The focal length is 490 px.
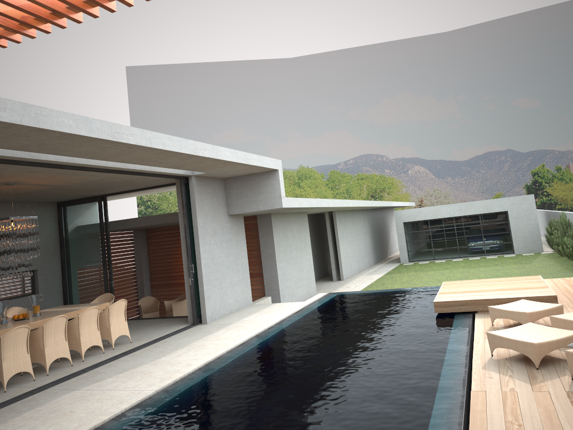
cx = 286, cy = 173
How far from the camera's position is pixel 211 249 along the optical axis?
11.3 meters

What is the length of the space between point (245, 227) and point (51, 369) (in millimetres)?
7930

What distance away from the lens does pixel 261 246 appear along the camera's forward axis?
14.9 m

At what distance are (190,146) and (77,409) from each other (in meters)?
4.15

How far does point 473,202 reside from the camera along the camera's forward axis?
24950 mm

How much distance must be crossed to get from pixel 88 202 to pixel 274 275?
5.63 m

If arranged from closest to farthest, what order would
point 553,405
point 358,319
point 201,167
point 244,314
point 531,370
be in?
point 553,405
point 531,370
point 358,319
point 201,167
point 244,314

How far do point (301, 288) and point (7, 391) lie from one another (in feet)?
33.8

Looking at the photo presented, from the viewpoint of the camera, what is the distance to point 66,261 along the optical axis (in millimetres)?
13294

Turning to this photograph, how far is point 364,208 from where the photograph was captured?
79.0ft

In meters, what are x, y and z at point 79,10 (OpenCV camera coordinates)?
(-1.05, -0.83, 2.51)

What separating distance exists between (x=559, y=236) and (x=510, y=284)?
1141 centimetres

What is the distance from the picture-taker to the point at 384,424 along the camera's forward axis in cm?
452

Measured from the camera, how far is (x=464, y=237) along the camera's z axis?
989 inches

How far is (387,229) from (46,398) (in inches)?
1081

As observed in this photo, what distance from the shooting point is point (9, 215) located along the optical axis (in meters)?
12.1

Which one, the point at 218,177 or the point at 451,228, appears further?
the point at 451,228

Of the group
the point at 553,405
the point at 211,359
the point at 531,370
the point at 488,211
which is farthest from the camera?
the point at 488,211

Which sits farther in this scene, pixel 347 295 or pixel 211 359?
pixel 347 295

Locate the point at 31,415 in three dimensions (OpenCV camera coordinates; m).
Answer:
(-3.05, 2.90, 5.92)

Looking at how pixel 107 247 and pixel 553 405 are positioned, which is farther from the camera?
pixel 107 247

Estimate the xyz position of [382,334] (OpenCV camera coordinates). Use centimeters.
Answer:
(154, 259, 796)

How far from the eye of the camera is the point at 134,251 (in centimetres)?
1679
